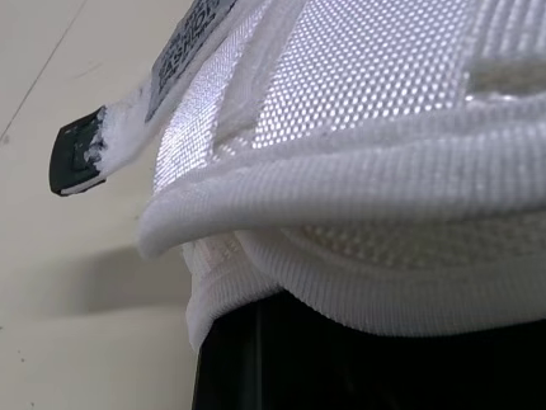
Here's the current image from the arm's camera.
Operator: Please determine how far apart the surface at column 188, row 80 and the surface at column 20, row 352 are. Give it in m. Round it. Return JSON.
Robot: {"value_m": 0.09}
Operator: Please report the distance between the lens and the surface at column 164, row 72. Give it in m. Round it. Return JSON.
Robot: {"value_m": 0.11}
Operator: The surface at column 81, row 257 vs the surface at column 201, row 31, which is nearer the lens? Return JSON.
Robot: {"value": "surface at column 201, row 31"}
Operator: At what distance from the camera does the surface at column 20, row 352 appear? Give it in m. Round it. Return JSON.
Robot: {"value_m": 0.14}
